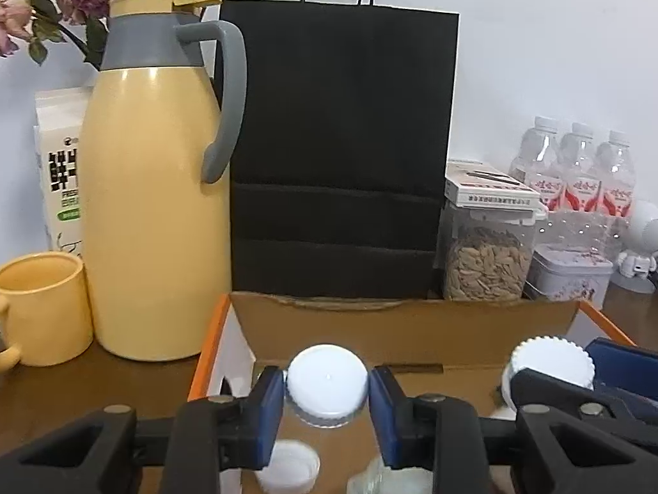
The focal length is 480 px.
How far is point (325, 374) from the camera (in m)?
0.152
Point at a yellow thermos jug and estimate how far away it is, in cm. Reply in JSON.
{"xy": [158, 217], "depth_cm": 35.7}
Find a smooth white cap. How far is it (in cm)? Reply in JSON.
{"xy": [328, 387], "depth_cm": 14.9}
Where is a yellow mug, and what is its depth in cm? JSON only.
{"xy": [34, 320], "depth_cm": 35.0}
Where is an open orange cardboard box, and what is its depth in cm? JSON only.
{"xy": [408, 326], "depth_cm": 39.8}
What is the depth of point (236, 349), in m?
0.355
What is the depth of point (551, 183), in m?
0.574
